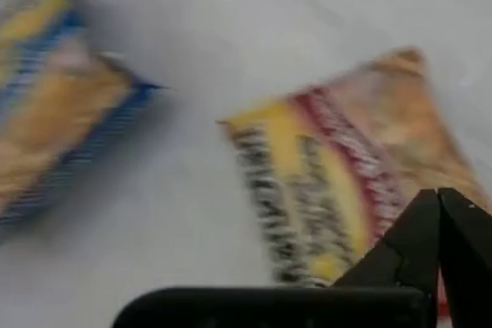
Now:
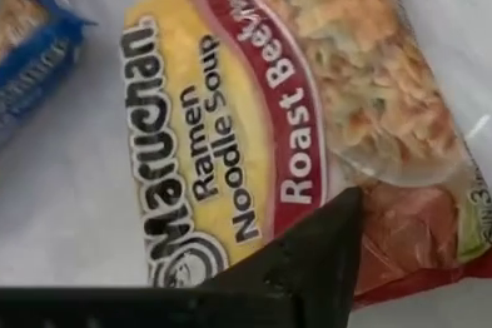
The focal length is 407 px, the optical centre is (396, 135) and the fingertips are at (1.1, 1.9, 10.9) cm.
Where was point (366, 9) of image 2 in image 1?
[428, 128]
